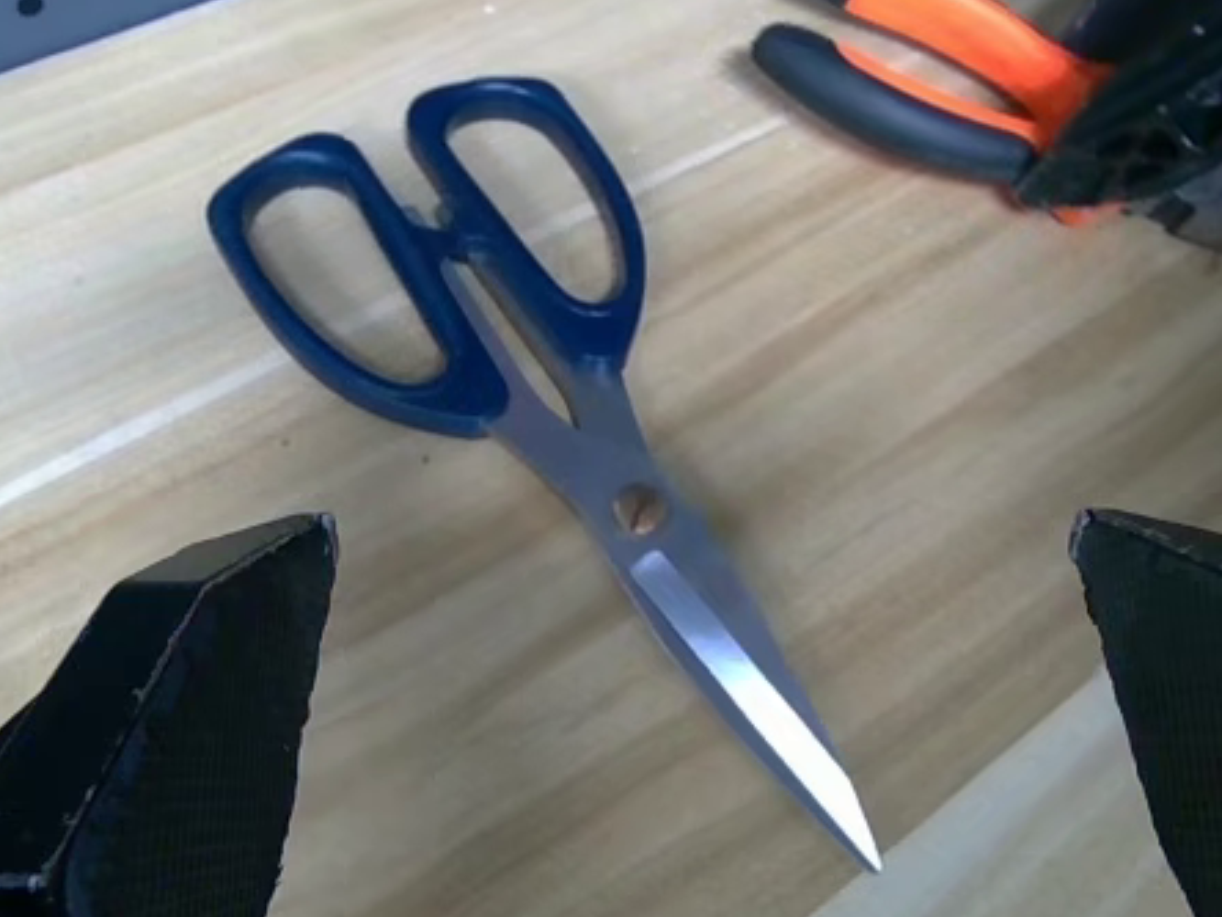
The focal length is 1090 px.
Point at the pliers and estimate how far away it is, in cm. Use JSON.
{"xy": [904, 117], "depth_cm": 24.3}
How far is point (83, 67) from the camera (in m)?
0.243
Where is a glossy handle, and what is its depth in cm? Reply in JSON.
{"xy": [463, 395], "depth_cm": 20.7}
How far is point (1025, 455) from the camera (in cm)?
22.1
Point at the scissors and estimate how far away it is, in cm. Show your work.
Location: (593, 455)
Edge pixels: (425, 224), (872, 869)
Size in the image = sqrt((872 - 425)^2 + (869 - 224)^2) = 785 px
Physical size ≈ 14.9 cm
Distance from the camera = focal length * physical size / size in the image = 1090 * 14.9 / 785 = 20.7 cm
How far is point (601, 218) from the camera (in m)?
0.238
